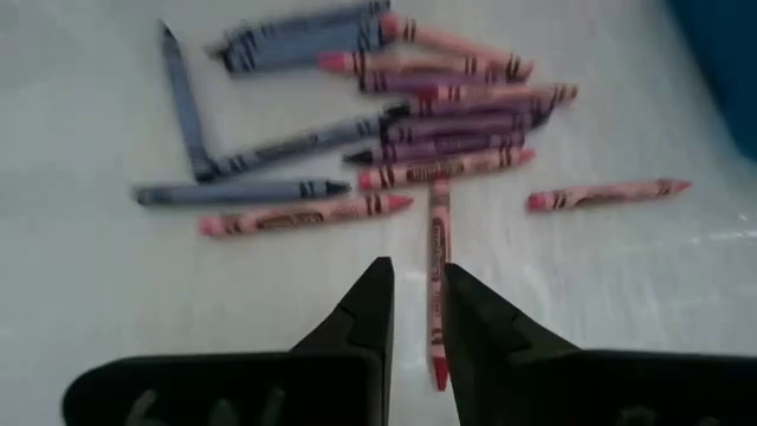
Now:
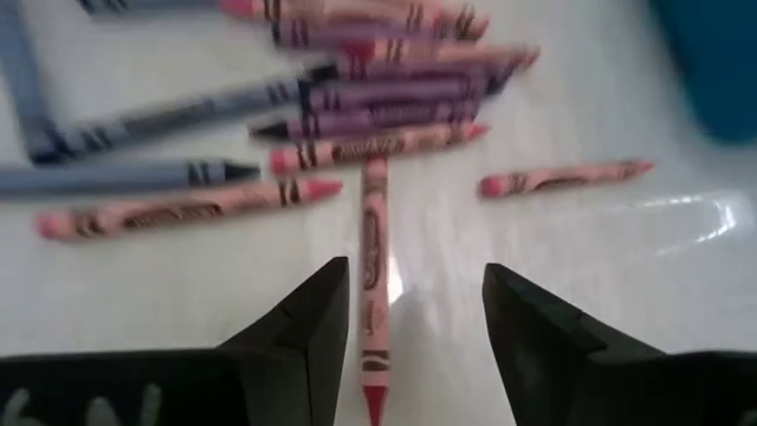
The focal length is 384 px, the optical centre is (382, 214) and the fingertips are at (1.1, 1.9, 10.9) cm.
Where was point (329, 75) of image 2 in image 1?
[403, 113]
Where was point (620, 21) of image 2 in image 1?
[656, 58]
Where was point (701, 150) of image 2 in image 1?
[736, 171]
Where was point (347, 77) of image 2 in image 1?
[417, 115]
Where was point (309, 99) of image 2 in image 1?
[387, 133]
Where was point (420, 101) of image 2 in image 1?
[476, 132]
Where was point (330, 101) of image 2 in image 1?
[404, 133]
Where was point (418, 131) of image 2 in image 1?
[474, 157]
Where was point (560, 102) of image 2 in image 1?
[599, 130]
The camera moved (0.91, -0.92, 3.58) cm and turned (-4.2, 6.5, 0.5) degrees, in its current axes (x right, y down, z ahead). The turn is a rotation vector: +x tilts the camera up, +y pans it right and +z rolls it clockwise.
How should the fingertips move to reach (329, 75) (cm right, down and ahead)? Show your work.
Match in image 1: (403, 113)
Lens distortion: small
Corrected for the turn = (403, 113) rotated by (4.2, -6.5, -0.5) degrees = (358, 82)
Disparity in x = 358 − 329 = 29 px
Pixels from centre = 358 − 382 = -24 px
Depth = (focal length × move right − pixels from centre × move ahead) / disparity = (384 × 0.91 − (-24) × 3.58) / 29 = (349.44 − (-85.92)) / 29 = 435.36 / 29 = 15.0 cm
Right of the camera = (x − centre x) × depth / focal length = (329 − 382) × 15.0 / 384 = -2.1 cm
Down from the camera = (y − centre y) × depth / focal length = (75 − 214) × 15.0 / 384 = -5.4 cm
Offset = (right, down, depth) − fingertips = (-2.1, -5.4, 15.0) − (1.1, 1.9, 10.9) = (-3.2, -7.3, 4.1) cm
Between the fingers? no
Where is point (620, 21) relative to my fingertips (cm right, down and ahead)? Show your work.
Match in image 1: (656, 58)
Lens distortion: small
Corrected for the turn = (656, 58) rotated by (4.2, -6.5, -0.5) degrees = (601, 34)
Disparity in x = 601 − 620 = -19 px
Pixels from centre = 601 − 382 = 219 px
Depth = (focal length × move right − pixels from centre × move ahead) / disparity = (384 × 0.91 − 219 × 3.58) / (-19) = (349.44 − 784.02) / (-19) = -434.58 / (-19) = 22.9 cm
Right of the camera ≈ 14.4 cm
Down from the camera ≈ -11.6 cm
Offset = (right, down, depth) − fingertips = (14.4, -11.6, 22.9) − (1.1, 1.9, 10.9) = (13.3, -13.5, 12.0) cm
Between the fingers? no
